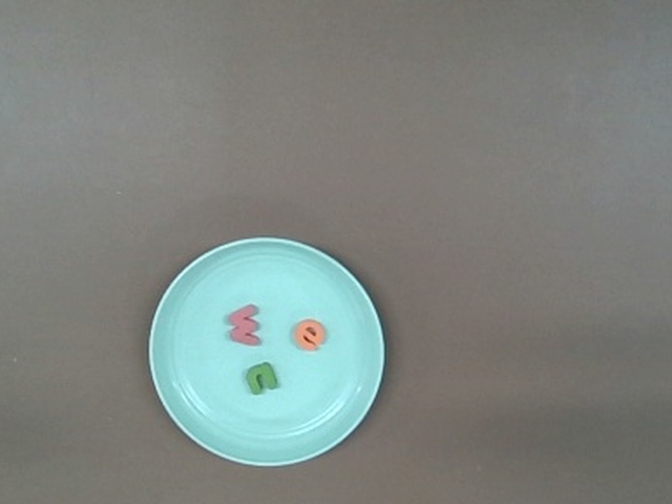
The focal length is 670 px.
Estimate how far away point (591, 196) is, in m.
0.57
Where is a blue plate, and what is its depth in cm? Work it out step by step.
Location: (279, 399)
Endpoints: (184, 269), (349, 434)
Span in pixels = √((349 - 184)² + (434 - 269)²) = 233 px
Physical span ≈ 20.1 cm
Distance = focal length · physical span / span in pixels = 670 · 20.1 / 233 = 57.8 cm
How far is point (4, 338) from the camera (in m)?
0.60
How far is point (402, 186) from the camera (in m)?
0.57
